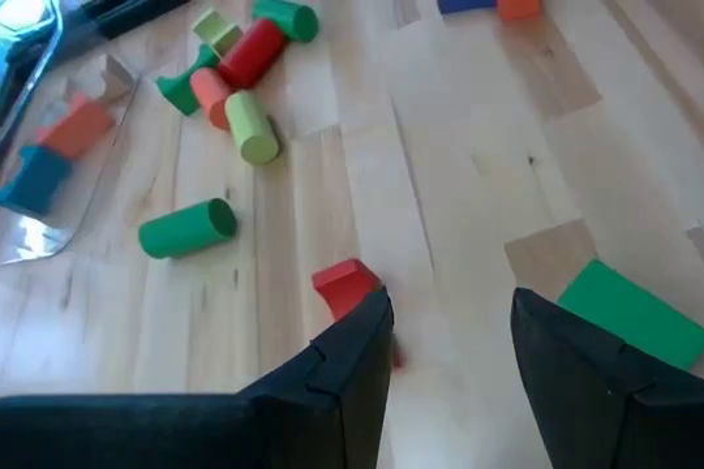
**Question:** Working left-to-right across the frame, which of the green rectangular block at (604, 297) and the green cylinder at (201, 226) gets handled last, the green rectangular block at (604, 297) or the green cylinder at (201, 226)? Return JSON.
**Answer:** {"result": "the green rectangular block"}

**Question:** The gripper is over the green cylinder at (201, 226) and must go to the green rectangular block at (604, 297). Which way across the image should it move, left or right? Return JSON.
**Answer:** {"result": "right"}

